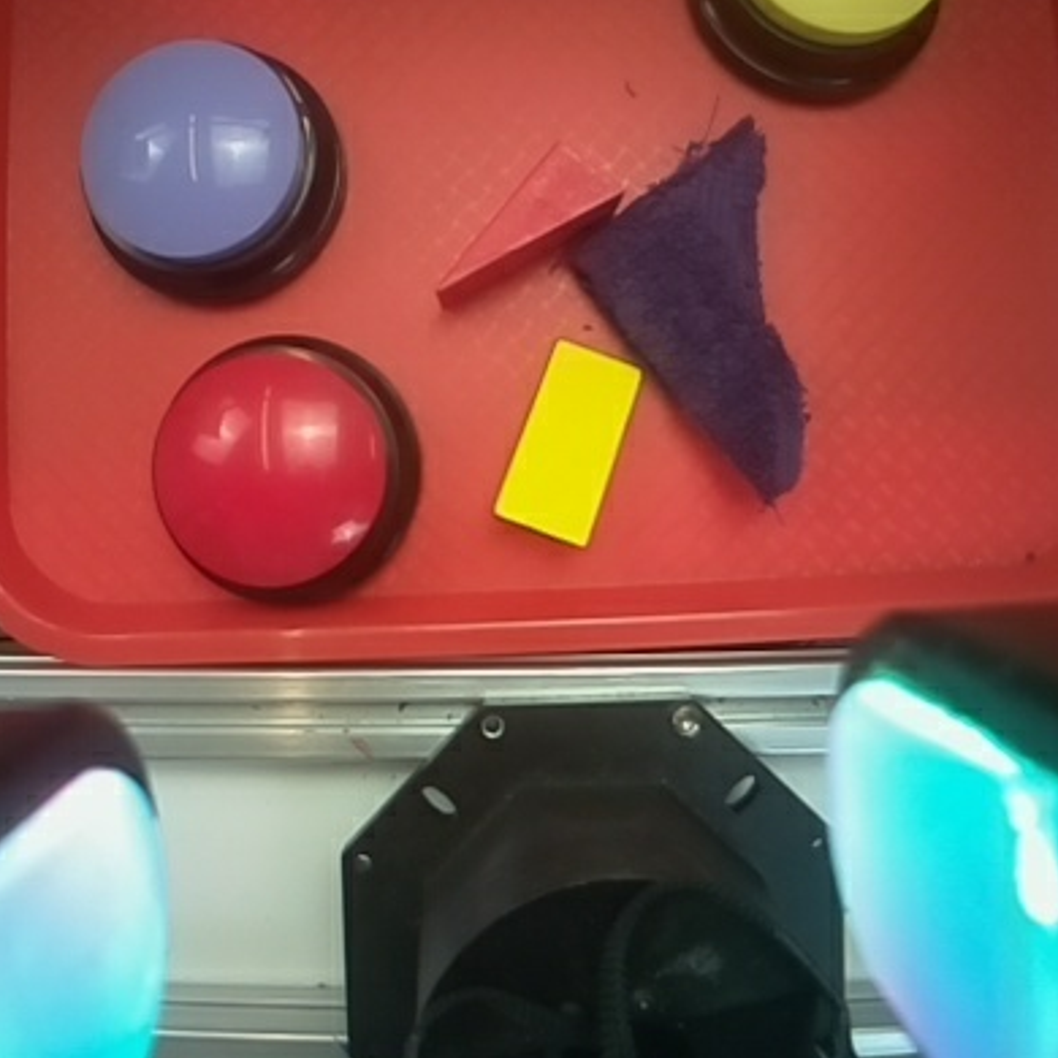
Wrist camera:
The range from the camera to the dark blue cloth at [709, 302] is 11 in.
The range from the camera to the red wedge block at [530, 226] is 11 in.
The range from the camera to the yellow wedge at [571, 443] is 11 in.
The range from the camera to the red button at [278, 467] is 10 in.
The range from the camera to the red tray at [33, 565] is 11 in.
